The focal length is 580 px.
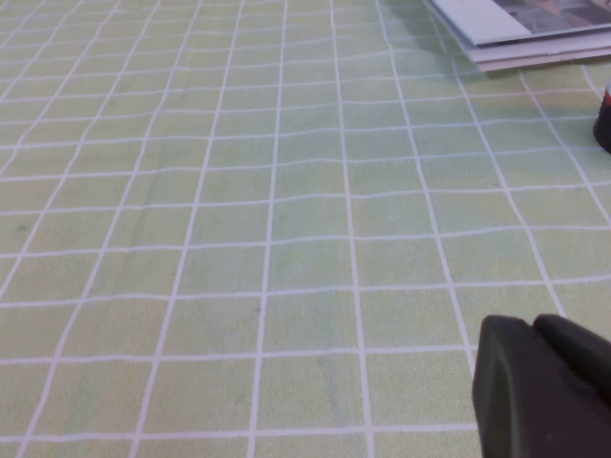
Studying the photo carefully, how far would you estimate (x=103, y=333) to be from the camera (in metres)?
0.303

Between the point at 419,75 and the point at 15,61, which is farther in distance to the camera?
the point at 15,61

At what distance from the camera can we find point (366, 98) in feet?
1.470

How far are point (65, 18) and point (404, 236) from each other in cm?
54.7

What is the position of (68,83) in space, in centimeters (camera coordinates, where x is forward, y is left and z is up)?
(54.1, 22.1, 14.0)

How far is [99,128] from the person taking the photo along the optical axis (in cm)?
46.9

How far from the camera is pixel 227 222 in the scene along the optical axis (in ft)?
1.167

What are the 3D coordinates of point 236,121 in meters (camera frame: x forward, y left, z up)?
(0.449, 0.055, 0.087)

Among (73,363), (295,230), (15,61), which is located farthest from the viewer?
(15,61)

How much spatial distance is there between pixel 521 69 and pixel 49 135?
1.227 ft

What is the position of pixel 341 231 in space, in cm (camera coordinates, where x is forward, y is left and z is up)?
(33.6, -1.9, 0.2)

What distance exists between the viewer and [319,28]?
562 millimetres

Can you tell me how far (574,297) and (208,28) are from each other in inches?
18.35

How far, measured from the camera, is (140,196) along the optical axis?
1.283 ft

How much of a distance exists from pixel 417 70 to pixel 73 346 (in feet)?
1.080

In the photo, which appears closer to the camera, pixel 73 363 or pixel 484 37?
pixel 73 363

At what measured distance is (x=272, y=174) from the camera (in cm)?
38.8

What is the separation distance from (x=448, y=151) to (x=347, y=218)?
0.089m

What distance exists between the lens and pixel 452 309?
0.918ft

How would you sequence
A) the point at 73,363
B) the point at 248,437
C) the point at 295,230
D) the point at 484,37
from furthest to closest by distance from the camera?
the point at 484,37 → the point at 295,230 → the point at 73,363 → the point at 248,437

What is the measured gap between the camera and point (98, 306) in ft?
1.042

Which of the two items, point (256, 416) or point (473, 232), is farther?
point (473, 232)

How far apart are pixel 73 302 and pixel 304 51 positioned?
31.6 centimetres
